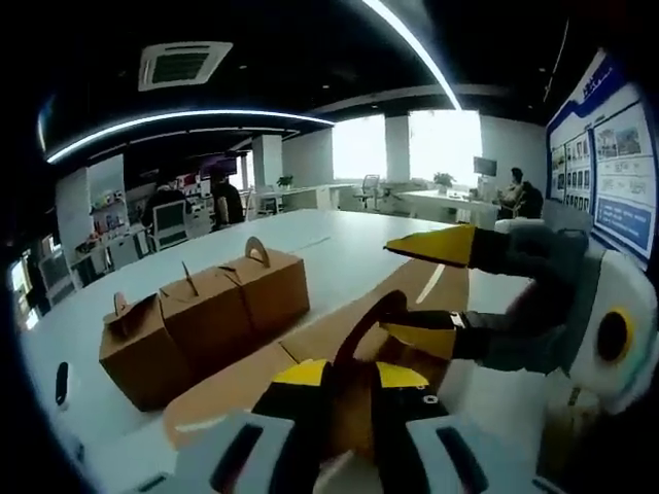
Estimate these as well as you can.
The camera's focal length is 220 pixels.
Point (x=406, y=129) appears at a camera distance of 3.7 metres.
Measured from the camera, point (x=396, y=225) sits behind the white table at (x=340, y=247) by 0.2 metres.
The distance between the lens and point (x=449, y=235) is 0.1 metres.
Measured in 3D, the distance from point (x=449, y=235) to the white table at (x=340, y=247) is 0.5 metres.
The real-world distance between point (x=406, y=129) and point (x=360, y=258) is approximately 4.4 metres.
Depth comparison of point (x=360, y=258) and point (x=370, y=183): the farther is point (x=370, y=183).
